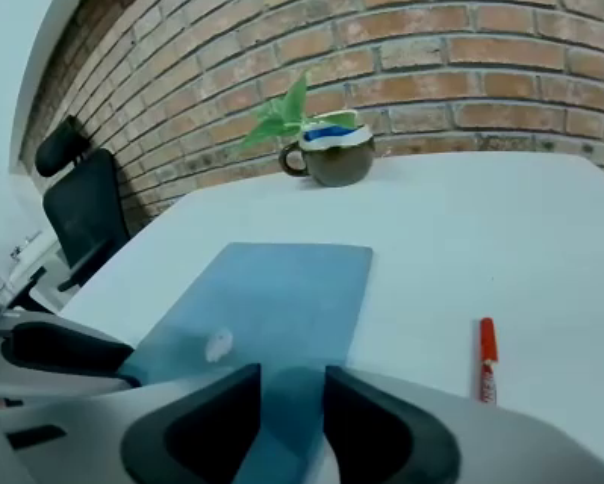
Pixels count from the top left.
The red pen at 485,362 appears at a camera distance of 9 centimeters.
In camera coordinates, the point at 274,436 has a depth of 10 centimeters.
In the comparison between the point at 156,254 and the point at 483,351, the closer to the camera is the point at 483,351.
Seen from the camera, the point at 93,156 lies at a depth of 70 centimeters.
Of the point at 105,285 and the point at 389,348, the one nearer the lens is the point at 389,348.
